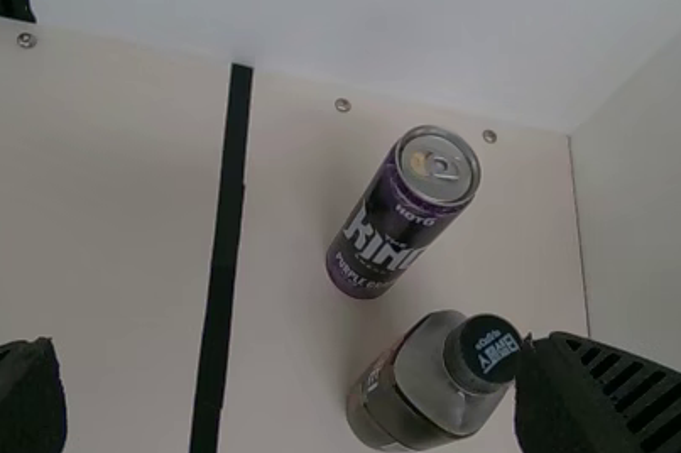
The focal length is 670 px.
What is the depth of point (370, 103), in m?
0.586
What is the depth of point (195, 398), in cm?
45.8
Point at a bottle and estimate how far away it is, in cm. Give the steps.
Position in the image: (414, 398)
Edges: (397, 343), (481, 427)
Apparent span = sqrt((481 - 397)^2 + (427 - 343)^2) = 119 px
Real span: about 6.6 cm
Distance from the camera = focal length * real span / apparent span = 670 * 6.6 / 119 = 37.2 cm
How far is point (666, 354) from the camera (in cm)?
48.7
